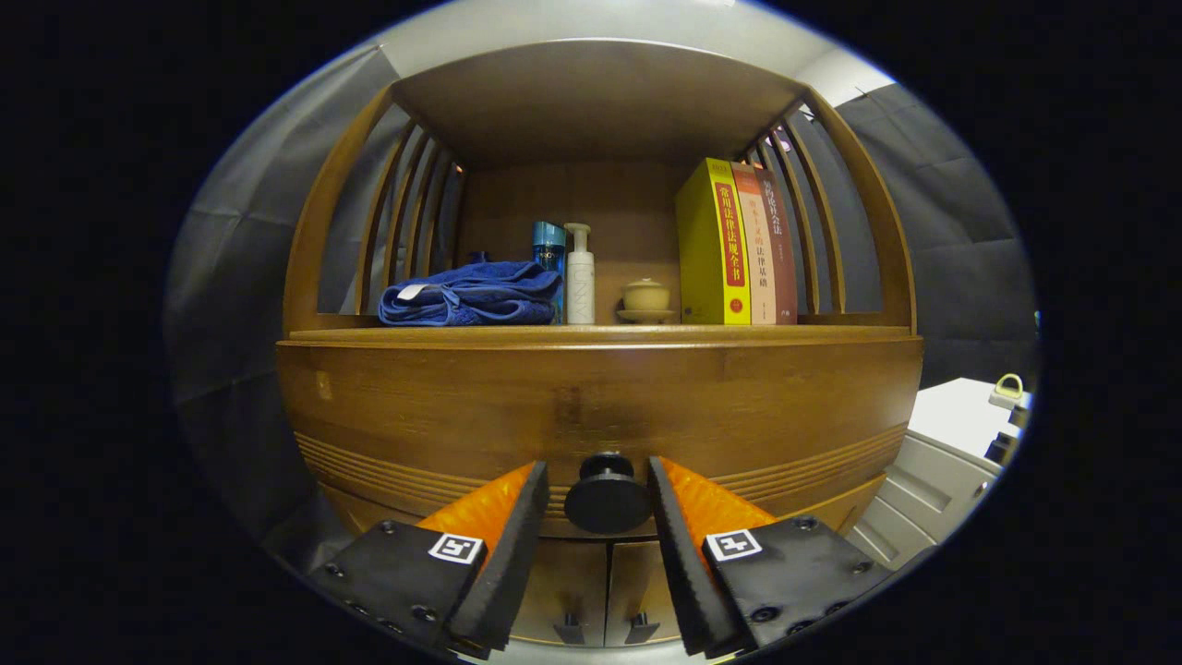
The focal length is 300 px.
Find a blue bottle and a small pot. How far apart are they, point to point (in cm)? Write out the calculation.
Blue bottle: at (548, 234), depth: about 44.6 cm
Small pot: at (646, 296), depth: about 45.0 cm
Offset across the image: about 19.3 cm
Depth offset = 45.0 - 44.6 = 0.4 cm
Total distance = sqrt(offset across the image^2 + depth offset^2) = sqrt(19.3^2 + 0.4^2) = 19.3 cm
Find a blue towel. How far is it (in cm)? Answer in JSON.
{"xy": [486, 294], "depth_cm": 26.7}
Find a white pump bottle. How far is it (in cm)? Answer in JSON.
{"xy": [580, 259], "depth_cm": 47.7}
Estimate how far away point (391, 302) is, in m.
0.278
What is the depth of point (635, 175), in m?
0.510
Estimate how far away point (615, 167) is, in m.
0.509
